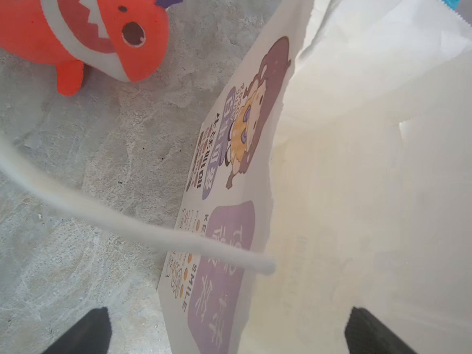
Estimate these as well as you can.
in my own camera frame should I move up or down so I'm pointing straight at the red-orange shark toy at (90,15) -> Up
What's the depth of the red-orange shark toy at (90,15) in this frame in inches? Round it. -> 10 inches
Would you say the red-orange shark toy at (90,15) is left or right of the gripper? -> Left
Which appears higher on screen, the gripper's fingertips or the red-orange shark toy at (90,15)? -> The red-orange shark toy at (90,15)
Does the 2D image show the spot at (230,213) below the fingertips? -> No
